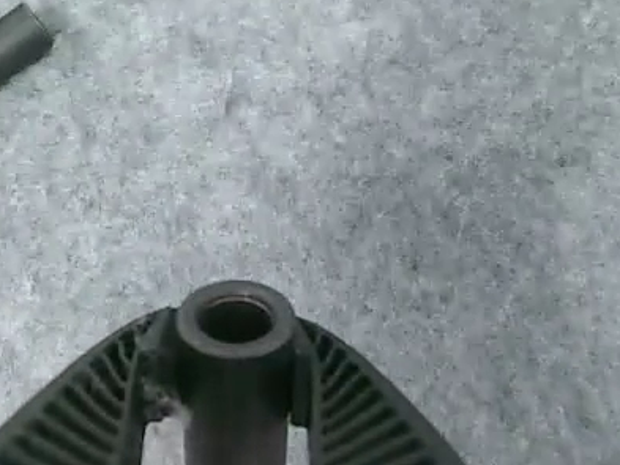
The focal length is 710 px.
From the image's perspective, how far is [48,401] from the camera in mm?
100

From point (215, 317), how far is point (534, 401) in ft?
0.41

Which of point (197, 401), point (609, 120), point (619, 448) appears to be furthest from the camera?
point (609, 120)

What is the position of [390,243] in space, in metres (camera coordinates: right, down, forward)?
(0.026, 0.004, 0.229)

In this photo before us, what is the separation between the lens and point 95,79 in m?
0.25

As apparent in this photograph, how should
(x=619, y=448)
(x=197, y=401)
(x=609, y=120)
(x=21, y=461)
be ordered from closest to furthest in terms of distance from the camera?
(x=21, y=461) < (x=197, y=401) < (x=619, y=448) < (x=609, y=120)

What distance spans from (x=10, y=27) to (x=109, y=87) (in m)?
0.04

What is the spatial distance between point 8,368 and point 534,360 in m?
0.17

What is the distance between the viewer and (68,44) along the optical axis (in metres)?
0.25

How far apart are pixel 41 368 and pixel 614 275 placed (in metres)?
0.18

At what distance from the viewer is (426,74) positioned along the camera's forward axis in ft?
0.79

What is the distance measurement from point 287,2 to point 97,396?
0.598 feet

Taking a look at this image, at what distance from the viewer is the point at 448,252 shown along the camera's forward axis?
22.7 cm

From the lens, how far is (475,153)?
0.23 m

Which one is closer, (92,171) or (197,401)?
(197,401)

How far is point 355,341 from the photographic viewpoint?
0.22 m

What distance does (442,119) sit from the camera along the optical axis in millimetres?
237

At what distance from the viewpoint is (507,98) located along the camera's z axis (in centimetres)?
23.7

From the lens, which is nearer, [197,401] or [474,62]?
[197,401]

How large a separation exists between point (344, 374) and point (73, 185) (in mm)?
158

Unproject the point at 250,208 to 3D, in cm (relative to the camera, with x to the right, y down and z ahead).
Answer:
(-2.0, -0.8, 23.5)

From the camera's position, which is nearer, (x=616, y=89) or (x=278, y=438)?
(x=278, y=438)

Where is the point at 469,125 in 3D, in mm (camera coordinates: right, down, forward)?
(52, -35, 236)
